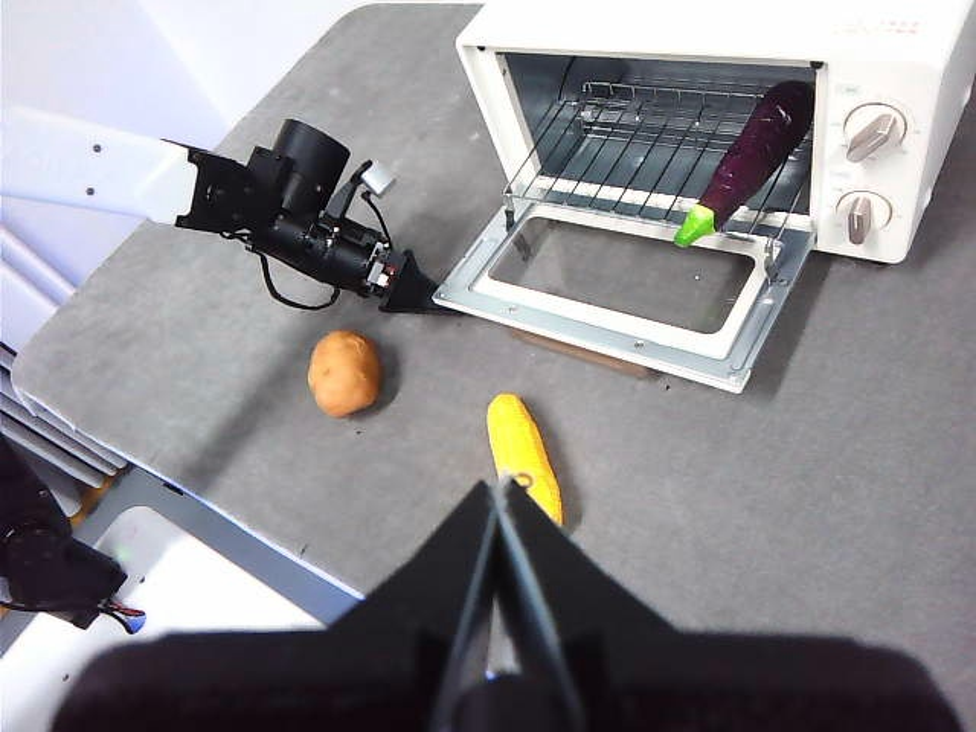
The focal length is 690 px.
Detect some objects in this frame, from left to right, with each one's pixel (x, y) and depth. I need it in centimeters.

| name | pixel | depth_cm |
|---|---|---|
| orange-brown potato | [345, 368] | 60.8 |
| yellow corn cob | [516, 443] | 52.6 |
| white toaster oven | [606, 125] | 72.0 |
| purple eggplant | [783, 116] | 52.1 |

